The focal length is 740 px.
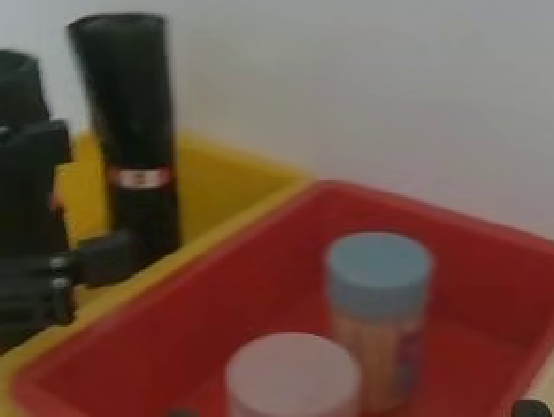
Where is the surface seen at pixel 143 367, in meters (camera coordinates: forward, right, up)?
(0.342, -0.061, -0.074)

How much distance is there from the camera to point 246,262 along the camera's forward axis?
0.391m

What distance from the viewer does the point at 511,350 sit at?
391mm

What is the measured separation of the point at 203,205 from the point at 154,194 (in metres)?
0.062

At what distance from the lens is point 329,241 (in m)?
0.444

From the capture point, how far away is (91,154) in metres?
0.493

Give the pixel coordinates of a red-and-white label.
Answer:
(139,179)

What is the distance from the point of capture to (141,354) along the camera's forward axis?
13.39 inches

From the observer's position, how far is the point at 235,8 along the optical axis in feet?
1.510

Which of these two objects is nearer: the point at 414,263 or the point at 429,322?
the point at 414,263

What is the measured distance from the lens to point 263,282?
40.7cm

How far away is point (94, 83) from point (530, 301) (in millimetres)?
260

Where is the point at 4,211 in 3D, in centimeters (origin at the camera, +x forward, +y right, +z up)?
(35.9, -12.9, -0.2)

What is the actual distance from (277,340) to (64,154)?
0.121m

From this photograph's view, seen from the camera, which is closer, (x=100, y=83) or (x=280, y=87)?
(x=100, y=83)

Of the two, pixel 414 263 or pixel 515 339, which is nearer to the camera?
pixel 414 263

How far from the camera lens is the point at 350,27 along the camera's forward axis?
0.420 meters

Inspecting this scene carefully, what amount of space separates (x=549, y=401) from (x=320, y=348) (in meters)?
0.094
